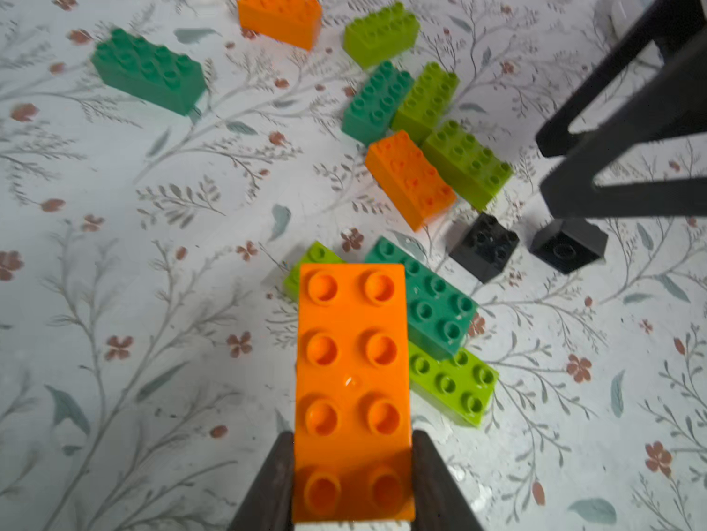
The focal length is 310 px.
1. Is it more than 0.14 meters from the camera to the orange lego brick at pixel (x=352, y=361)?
no
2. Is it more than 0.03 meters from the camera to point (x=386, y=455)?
yes
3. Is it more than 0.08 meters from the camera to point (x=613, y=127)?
yes
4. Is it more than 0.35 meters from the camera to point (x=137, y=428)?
no
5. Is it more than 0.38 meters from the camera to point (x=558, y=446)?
no
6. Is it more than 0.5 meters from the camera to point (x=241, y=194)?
no
